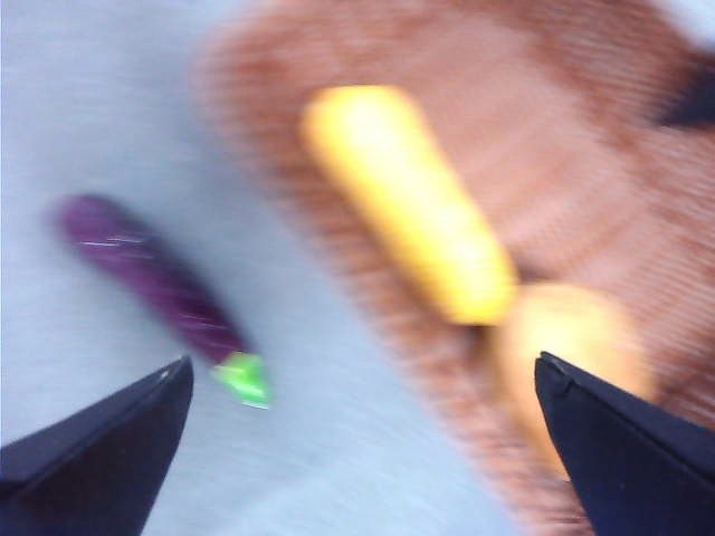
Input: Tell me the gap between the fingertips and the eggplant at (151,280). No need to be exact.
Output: About 22cm
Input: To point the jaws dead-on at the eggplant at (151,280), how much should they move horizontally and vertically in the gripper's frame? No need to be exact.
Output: 13cm to the left; 4cm down
